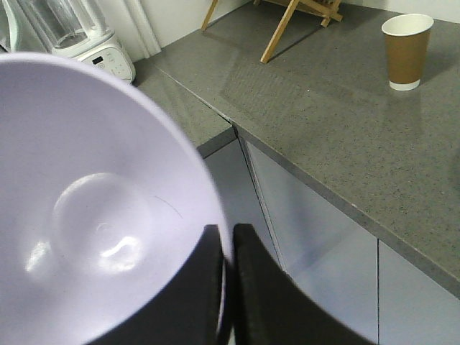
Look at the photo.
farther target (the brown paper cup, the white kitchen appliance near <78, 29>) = white kitchen appliance
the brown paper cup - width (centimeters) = 7.3
